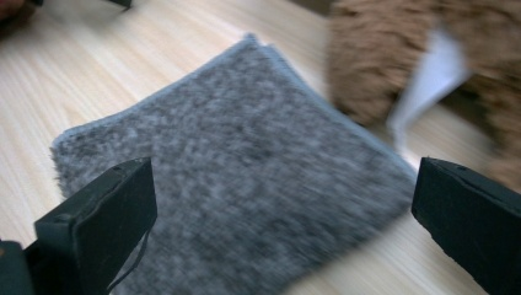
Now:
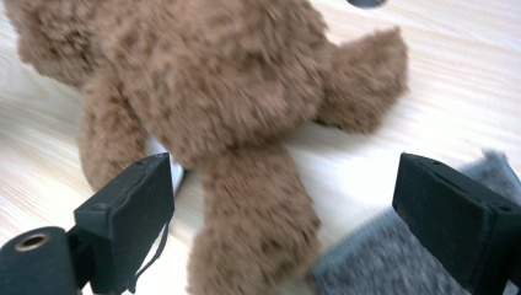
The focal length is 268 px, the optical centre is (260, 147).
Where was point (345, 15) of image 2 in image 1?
out of view
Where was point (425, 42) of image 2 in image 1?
out of view
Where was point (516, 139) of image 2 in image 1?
out of view
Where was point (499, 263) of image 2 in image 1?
on the gripper
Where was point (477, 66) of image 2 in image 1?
out of view
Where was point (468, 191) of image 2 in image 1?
on the gripper
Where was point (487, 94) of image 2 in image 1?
out of view
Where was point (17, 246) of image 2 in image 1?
on the gripper
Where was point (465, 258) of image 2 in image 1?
on the gripper
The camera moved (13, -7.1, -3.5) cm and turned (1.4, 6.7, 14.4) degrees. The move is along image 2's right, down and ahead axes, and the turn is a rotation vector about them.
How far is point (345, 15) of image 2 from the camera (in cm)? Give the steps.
Match in image 1: out of view, so can't triangulate
Depth by eye ≈ 30.0 cm
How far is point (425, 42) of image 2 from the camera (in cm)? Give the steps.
Match in image 1: out of view, so can't triangulate
Depth by eye ≈ 27.1 cm
